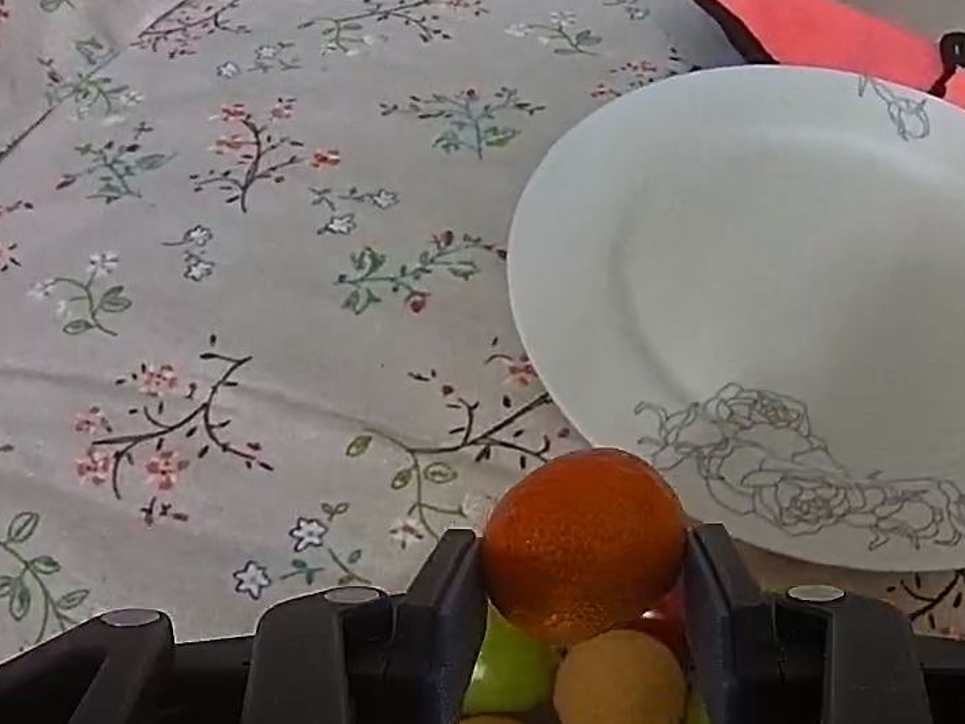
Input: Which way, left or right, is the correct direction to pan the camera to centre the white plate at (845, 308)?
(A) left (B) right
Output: (B) right
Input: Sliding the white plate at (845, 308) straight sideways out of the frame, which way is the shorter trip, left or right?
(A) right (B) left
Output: (A) right
